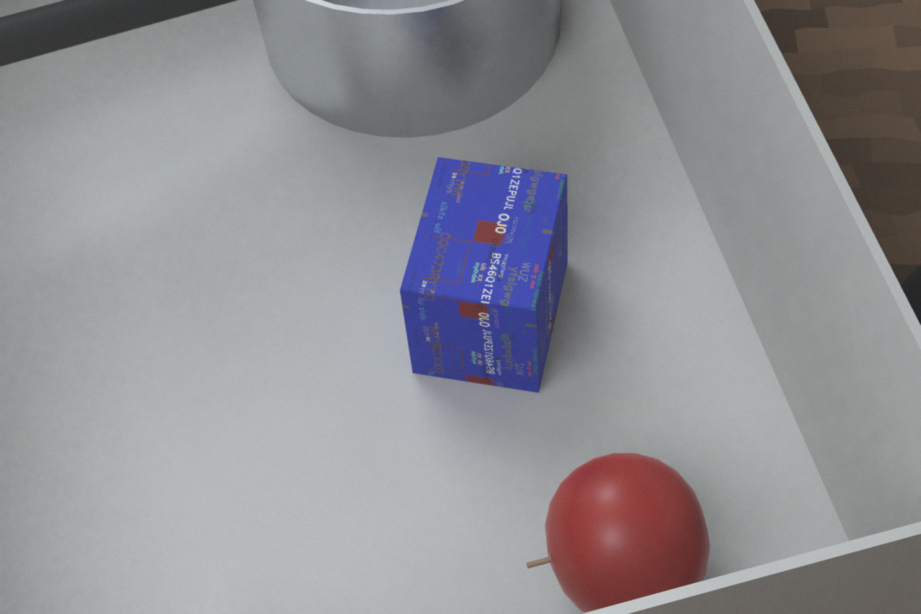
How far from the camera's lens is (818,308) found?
68.9 centimetres

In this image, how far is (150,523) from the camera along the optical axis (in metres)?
0.753

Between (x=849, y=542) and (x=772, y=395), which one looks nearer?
(x=849, y=542)

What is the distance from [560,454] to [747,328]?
0.371 feet

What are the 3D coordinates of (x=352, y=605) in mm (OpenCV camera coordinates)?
(-47, 131, 725)

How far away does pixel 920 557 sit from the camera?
564 millimetres

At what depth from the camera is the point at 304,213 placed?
2.781 ft

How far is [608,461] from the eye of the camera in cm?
68.6

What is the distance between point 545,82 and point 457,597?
0.987 feet

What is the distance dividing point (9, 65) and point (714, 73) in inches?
15.80

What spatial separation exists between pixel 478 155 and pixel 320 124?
8.8cm

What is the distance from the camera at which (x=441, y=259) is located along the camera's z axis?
738 millimetres

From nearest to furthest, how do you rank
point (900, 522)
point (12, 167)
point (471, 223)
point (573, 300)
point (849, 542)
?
point (849, 542), point (900, 522), point (471, 223), point (573, 300), point (12, 167)

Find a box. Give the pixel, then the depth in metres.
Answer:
(486, 274), 0.732 metres

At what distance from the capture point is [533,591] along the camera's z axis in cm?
72.3

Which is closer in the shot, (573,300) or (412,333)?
(412,333)

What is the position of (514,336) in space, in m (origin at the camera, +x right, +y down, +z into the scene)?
(0.024, 0.013, 0.742)

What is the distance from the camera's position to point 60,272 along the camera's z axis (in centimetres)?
83.5
